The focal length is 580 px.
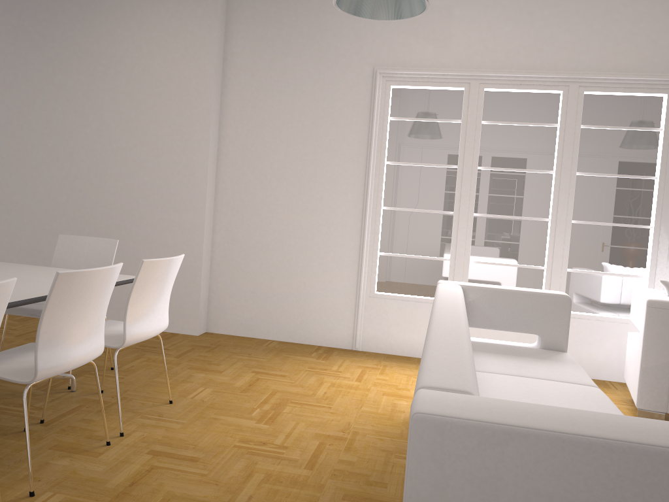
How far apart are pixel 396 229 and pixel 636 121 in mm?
2148

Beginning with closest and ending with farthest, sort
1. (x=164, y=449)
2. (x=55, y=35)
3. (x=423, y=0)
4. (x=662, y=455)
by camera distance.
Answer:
(x=662, y=455), (x=423, y=0), (x=164, y=449), (x=55, y=35)

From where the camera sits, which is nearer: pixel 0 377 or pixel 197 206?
pixel 0 377

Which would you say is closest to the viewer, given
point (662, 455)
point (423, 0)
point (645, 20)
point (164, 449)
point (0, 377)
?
point (662, 455)

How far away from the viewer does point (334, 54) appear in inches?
204

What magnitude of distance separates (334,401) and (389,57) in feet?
9.79

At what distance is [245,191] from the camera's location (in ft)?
17.7

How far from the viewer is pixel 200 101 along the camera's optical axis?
5.25 metres

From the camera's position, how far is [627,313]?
4.82 metres

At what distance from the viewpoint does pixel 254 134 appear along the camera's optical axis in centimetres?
535

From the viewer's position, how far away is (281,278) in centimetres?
535

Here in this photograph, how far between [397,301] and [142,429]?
2620mm

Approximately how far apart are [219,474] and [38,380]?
0.90 m

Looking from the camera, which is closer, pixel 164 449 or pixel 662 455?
pixel 662 455

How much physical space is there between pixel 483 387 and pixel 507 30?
344cm

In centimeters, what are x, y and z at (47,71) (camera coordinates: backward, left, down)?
(-555, 275, -160)

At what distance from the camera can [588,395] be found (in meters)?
2.55

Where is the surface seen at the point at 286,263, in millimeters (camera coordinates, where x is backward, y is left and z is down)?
(-5336, 442, 223)

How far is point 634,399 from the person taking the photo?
382 cm

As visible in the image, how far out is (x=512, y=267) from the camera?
16.4 feet

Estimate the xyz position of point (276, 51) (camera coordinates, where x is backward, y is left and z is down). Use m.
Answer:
(-5.28, 0.53, -1.71)

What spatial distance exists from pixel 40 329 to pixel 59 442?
84 cm

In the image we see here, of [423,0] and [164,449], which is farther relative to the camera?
[164,449]
